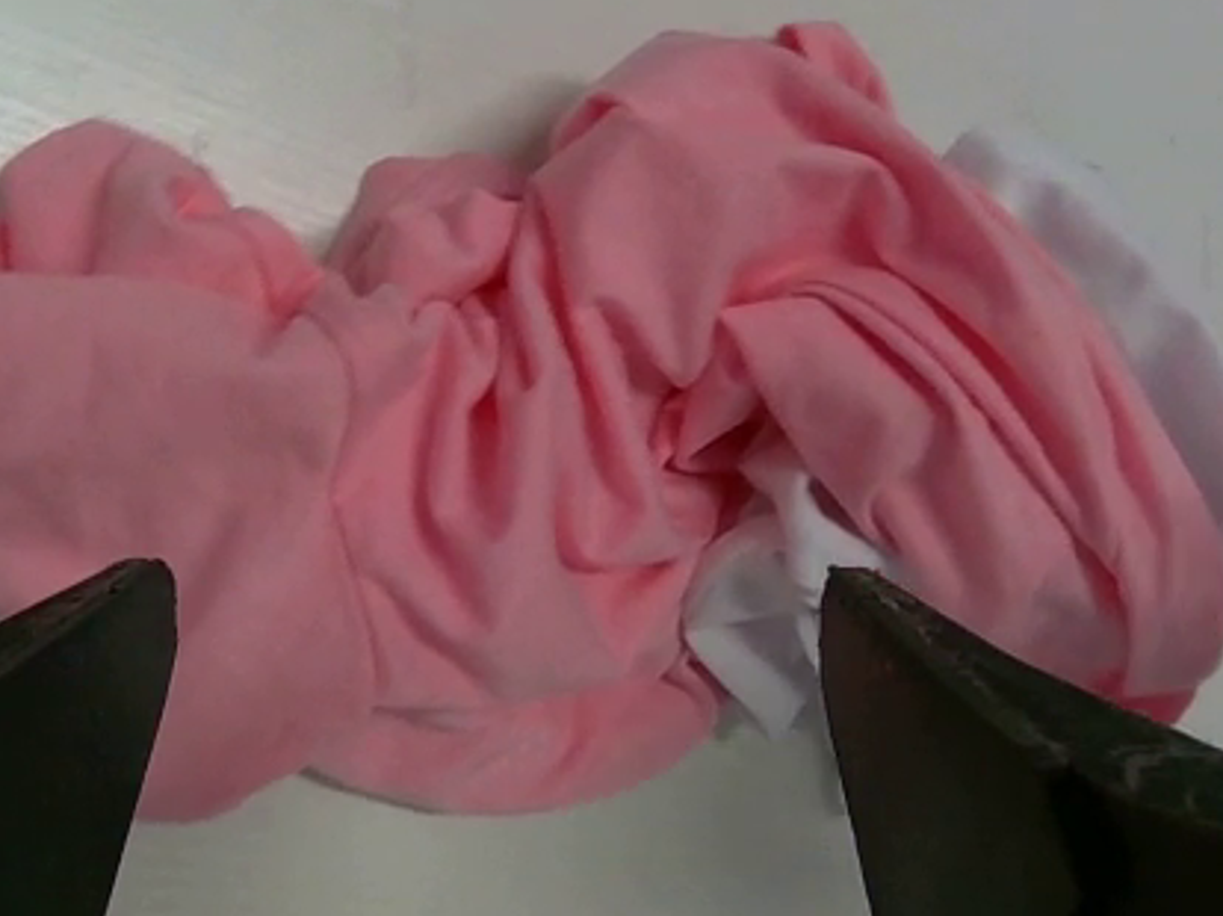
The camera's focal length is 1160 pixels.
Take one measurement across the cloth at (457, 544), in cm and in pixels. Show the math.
Physical size ≈ 18.1 cm
Endpoints: (402, 160), (495, 810)
Size in pixels = sqrt((495 - 402)^2 + (810 - 160)^2) = 657 px
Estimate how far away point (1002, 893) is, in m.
0.091
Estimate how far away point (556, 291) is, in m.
0.285
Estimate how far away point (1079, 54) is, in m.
0.505
